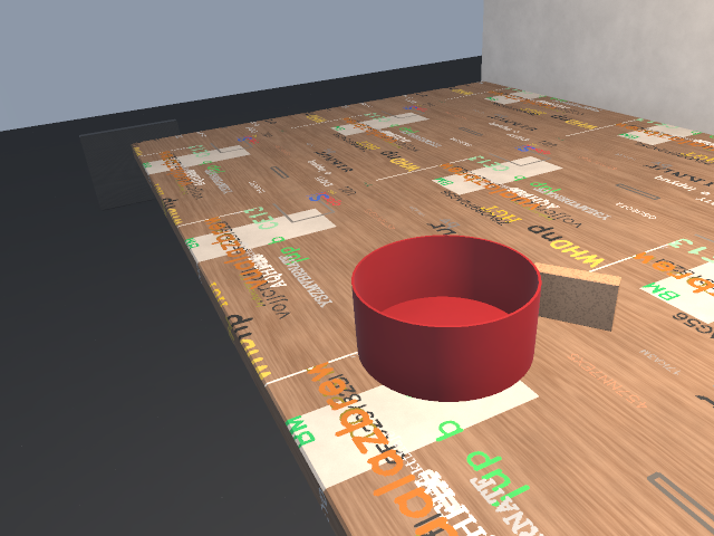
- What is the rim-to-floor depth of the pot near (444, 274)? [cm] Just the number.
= 7
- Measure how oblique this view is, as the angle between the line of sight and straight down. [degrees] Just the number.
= 62
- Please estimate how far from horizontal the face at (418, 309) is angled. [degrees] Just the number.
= 0
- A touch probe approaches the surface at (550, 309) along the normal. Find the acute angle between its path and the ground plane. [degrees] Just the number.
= 0
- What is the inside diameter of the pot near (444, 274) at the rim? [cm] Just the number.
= 15
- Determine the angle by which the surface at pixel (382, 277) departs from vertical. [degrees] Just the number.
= 0
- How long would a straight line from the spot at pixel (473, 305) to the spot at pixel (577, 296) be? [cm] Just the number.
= 10
